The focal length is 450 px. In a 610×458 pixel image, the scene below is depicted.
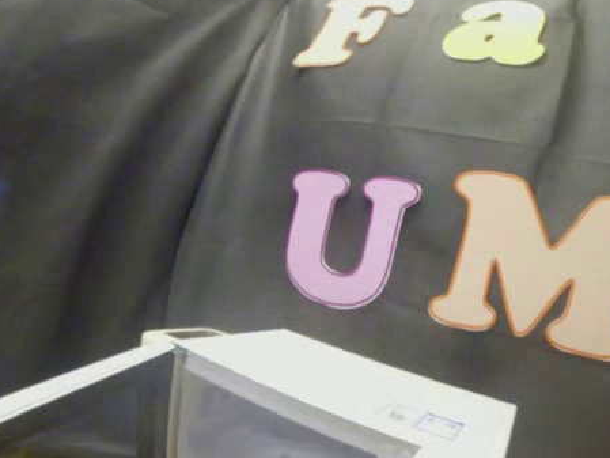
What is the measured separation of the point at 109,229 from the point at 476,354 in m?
0.896

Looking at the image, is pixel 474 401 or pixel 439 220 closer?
pixel 474 401

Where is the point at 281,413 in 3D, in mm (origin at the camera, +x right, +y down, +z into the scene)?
(-33, 223, 435)

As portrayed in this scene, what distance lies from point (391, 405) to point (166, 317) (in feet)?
2.756

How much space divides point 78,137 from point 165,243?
40.6 centimetres

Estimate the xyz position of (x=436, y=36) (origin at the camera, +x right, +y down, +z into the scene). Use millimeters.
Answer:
(270, -532, 914)

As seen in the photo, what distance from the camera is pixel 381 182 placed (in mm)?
882

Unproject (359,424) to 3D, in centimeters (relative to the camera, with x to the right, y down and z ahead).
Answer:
(4.7, 21.6, 38.6)

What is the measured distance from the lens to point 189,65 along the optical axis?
113.6cm

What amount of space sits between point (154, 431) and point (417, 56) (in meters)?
0.966

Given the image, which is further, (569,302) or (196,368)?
(569,302)

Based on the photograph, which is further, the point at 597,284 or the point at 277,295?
the point at 277,295

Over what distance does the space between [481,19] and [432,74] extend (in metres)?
0.212

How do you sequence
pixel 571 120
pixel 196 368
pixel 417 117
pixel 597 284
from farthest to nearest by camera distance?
pixel 417 117, pixel 571 120, pixel 597 284, pixel 196 368

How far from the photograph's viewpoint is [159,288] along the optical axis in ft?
3.700

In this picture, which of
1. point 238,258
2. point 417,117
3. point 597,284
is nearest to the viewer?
point 597,284

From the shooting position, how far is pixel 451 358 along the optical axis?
72.5 cm

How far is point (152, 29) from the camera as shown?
1.032 meters

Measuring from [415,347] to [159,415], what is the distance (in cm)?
48.9

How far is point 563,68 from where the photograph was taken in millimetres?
738

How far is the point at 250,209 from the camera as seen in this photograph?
1059mm

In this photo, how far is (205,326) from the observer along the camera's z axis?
106.5 cm

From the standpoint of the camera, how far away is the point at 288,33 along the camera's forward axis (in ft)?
3.872
